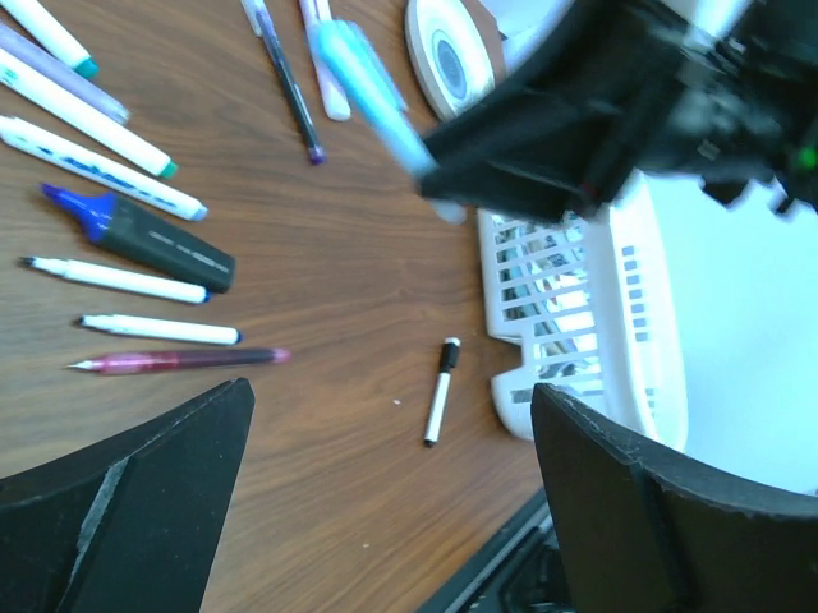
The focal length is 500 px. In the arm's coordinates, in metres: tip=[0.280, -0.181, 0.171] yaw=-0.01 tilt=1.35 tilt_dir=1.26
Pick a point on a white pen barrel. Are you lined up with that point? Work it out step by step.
White pen barrel: pixel (27, 82)
Going straight down, the gripper lands at: (123, 430)
Error right in the picture ≈ -0.077 m
Error up in the picture ≈ 0.144 m
Picture right, in the arm's axes = (cos(yaw), sin(yaw)) = (cos(-0.01), sin(-0.01)) = (1.000, -0.010)
Picture up, in the arm's axes = (-sin(yaw), cos(yaw)) = (0.010, 1.000)
Move = error right * picture right + error up * picture up = -0.077 * (1.000, -0.010) + 0.144 * (0.010, 1.000) = (-0.076, 0.145) m
Target = tip + move = (0.280, -0.181) + (-0.076, 0.145) = (0.204, -0.036) m
Distance to move = sqrt((-0.076)^2 + 0.145^2) = 0.164 m
Lined up (within 0.02 m)? 0.164 >= 0.02, so no
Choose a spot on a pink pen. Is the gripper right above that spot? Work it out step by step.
Pink pen: pixel (141, 363)
Going straight down, the gripper lands at: (123, 430)
Error right in the picture ≈ -0.002 m
Error up in the picture ≈ 0.031 m
Picture right, in the arm's axes = (cos(yaw), sin(yaw)) = (cos(-0.01), sin(-0.01)) = (1.000, -0.010)
Picture up, in the arm's axes = (-sin(yaw), cos(yaw)) = (0.010, 1.000)
Move = error right * picture right + error up * picture up = -0.002 * (1.000, -0.010) + 0.031 * (0.010, 1.000) = (-0.002, 0.031) m
Target = tip + move = (0.280, -0.181) + (-0.002, 0.031) = (0.278, -0.150) m
Distance to move = sqrt((-0.002)^2 + 0.031^2) = 0.031 m
Lined up (within 0.02 m)? 0.031 >= 0.02, so no
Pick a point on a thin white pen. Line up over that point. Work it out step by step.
Thin white pen: pixel (78, 271)
Going straight down, the gripper lands at: (123, 430)
Error right in the picture ≈ -0.038 m
Error up in the picture ≈ 0.067 m
Picture right, in the arm's axes = (cos(yaw), sin(yaw)) = (cos(-0.01), sin(-0.01)) = (1.000, -0.010)
Picture up, in the arm's axes = (-sin(yaw), cos(yaw)) = (0.010, 1.000)
Move = error right * picture right + error up * picture up = -0.038 * (1.000, -0.010) + 0.067 * (0.010, 1.000) = (-0.037, 0.067) m
Target = tip + move = (0.280, -0.181) + (-0.037, 0.067) = (0.243, -0.114) m
Distance to move = sqrt((-0.037)^2 + 0.067^2) = 0.077 m
Already lined up (within 0.02 m)? 0.077 >= 0.02, so no
